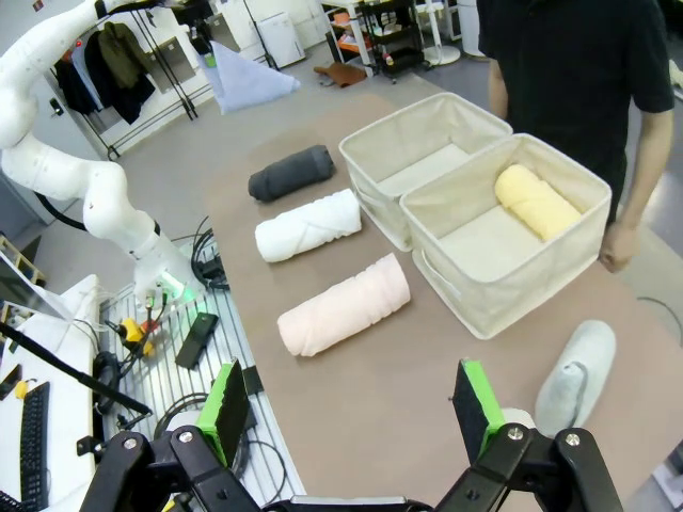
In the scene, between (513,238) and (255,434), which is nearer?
(513,238)

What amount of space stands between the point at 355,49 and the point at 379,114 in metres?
2.506

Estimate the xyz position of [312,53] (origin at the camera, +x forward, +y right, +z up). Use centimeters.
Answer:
(383.2, -33.1, 230.7)

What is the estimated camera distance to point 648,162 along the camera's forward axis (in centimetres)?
54.7

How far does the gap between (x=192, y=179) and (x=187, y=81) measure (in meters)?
1.612

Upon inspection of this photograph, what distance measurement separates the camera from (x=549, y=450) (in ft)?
0.290

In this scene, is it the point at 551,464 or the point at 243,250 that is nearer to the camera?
the point at 551,464

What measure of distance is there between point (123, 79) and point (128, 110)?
374mm

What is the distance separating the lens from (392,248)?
72.2 cm

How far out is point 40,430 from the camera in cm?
76.8

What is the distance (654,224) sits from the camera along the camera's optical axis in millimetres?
1489

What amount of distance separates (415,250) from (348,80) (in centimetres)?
291.2

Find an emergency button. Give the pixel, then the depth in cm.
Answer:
(133, 332), 89.7 cm

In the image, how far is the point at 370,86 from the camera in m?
2.965

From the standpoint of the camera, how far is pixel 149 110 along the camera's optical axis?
3.720 meters

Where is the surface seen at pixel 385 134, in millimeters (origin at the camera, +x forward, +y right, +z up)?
(771, 90, 267)

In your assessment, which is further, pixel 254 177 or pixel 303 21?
pixel 303 21

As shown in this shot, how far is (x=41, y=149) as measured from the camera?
24.68 inches
